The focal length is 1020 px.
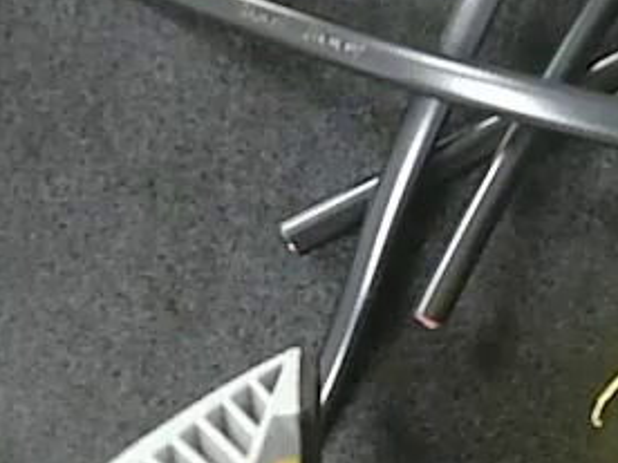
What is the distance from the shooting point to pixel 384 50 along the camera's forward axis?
116 millimetres

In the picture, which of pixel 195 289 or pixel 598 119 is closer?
pixel 598 119

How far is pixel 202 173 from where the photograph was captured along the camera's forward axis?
0.453ft

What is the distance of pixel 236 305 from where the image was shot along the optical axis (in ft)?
0.447

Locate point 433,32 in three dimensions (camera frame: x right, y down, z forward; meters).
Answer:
(0.016, -0.026, 0.132)

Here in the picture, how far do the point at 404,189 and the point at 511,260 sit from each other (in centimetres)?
1.7

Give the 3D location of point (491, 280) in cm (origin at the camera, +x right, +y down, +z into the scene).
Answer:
(2.3, 0.6, 12.9)

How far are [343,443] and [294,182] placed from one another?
1.37 inches

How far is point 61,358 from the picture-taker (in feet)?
0.465

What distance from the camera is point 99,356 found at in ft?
0.461

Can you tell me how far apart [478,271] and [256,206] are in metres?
0.031

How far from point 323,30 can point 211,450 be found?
5.2cm

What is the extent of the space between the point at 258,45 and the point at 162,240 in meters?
0.029

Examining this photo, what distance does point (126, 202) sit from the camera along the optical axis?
0.140 meters

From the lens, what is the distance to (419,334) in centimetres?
13.0

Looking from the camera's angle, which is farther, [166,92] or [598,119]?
[166,92]

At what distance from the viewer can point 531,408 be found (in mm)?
127

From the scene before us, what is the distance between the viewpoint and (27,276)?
143 mm

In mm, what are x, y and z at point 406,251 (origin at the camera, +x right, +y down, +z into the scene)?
(13, 3, 131)
